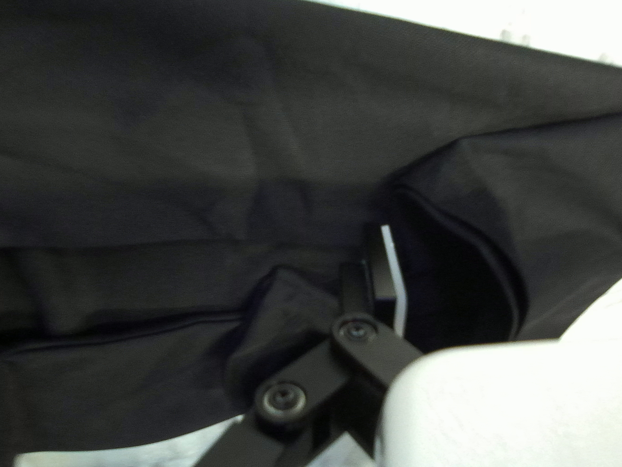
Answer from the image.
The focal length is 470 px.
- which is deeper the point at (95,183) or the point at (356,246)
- the point at (356,246)
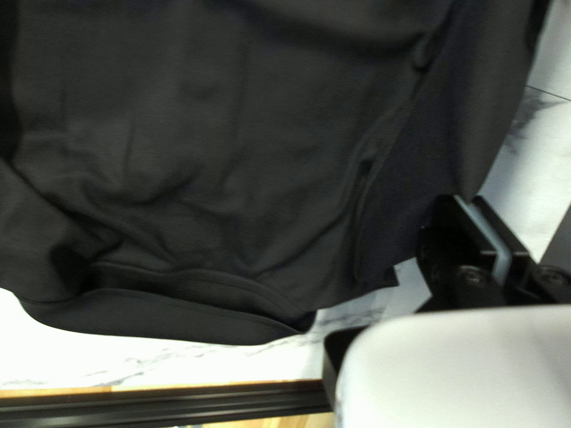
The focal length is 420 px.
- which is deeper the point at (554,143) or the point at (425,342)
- the point at (554,143)
